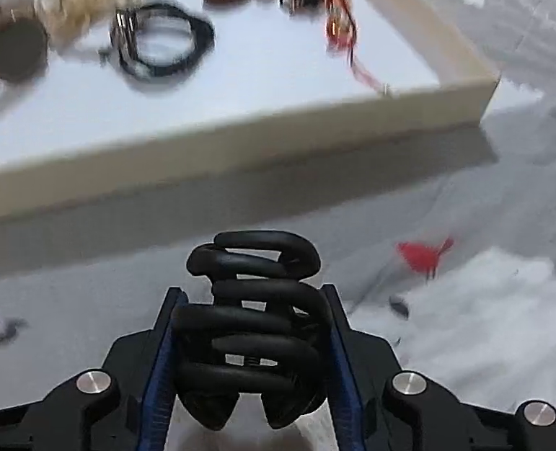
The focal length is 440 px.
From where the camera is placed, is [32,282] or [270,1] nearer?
[32,282]

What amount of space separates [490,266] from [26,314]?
0.205 m

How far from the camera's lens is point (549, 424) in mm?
62

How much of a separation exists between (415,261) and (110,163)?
0.137 metres

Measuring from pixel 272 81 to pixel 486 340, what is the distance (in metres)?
0.177

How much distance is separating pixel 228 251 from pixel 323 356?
3.2 cm

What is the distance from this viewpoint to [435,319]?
176 millimetres

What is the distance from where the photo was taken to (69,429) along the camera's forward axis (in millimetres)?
61

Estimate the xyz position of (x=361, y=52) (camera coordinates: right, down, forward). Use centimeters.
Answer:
(5.6, -11.2, 27.2)

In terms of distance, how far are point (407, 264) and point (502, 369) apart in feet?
0.209

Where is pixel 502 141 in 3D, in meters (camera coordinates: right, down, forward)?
(0.136, -0.048, 0.241)

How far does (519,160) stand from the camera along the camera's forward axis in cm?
23.4

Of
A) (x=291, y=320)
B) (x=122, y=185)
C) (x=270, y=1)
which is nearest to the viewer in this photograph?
(x=291, y=320)

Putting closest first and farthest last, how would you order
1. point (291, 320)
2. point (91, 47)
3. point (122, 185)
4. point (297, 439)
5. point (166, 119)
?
point (291, 320)
point (297, 439)
point (122, 185)
point (166, 119)
point (91, 47)

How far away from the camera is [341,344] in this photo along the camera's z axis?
92 millimetres

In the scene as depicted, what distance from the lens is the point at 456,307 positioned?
0.588 feet

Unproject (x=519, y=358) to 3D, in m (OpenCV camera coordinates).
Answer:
(0.105, 0.059, 0.168)

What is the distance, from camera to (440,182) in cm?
21.7

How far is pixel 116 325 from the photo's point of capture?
0.529 ft

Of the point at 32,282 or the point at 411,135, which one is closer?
the point at 32,282

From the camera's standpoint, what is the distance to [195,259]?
0.340 ft

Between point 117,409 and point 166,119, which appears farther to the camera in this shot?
point 166,119

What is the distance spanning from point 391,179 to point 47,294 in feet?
0.544
